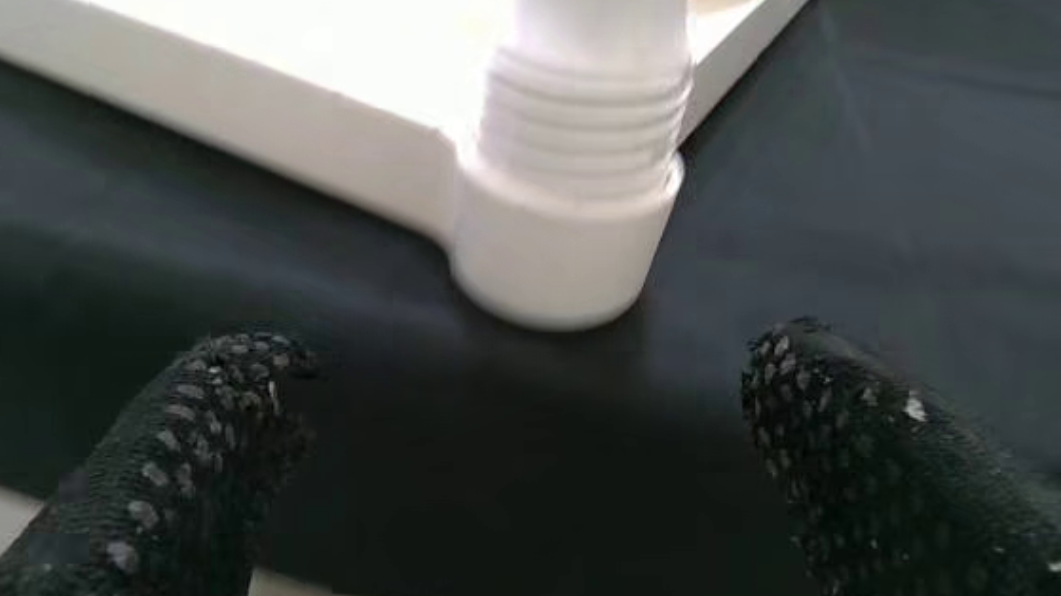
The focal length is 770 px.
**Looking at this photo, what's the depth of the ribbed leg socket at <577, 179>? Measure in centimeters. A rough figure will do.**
It's roughly 17 centimeters from the lens.

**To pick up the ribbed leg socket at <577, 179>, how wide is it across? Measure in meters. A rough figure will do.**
It measures about 0.05 meters.

